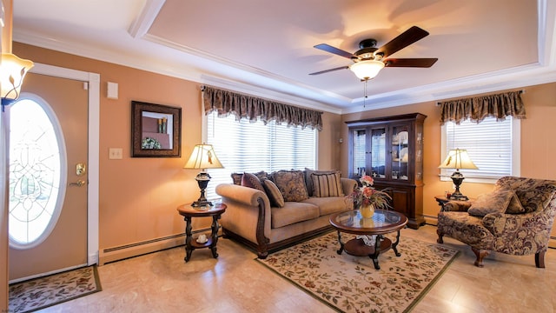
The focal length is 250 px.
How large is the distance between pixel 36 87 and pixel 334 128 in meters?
5.02

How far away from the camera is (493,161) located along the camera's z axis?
154 inches

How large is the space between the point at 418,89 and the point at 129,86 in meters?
4.44

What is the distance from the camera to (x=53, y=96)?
2549 millimetres

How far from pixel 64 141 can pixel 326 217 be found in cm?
343

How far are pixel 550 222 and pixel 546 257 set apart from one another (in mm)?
645

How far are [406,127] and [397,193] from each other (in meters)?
1.21

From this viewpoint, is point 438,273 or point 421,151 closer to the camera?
point 438,273

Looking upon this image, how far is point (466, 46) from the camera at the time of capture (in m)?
2.69

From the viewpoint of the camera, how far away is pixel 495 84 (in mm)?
3816

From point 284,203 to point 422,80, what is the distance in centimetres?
289

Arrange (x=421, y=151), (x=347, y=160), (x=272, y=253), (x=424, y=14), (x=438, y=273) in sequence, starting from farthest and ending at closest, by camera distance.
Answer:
1. (x=347, y=160)
2. (x=421, y=151)
3. (x=272, y=253)
4. (x=438, y=273)
5. (x=424, y=14)

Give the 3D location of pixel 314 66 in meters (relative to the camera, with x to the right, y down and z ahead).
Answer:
(0.49, -1.20, 3.28)

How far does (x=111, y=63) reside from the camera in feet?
9.43

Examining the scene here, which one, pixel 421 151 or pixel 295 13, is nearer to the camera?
pixel 295 13

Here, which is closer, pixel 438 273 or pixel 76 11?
pixel 76 11

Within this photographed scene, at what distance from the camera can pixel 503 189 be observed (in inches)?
124

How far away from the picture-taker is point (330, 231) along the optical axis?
395cm

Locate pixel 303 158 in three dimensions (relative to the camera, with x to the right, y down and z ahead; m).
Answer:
(0.54, 0.05, 5.21)

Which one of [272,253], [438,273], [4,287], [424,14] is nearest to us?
[4,287]

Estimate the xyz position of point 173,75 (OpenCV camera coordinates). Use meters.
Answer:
(-1.42, -1.10, 3.33)

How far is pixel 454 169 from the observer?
4.29 meters

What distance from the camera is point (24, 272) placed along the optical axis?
2.40 metres
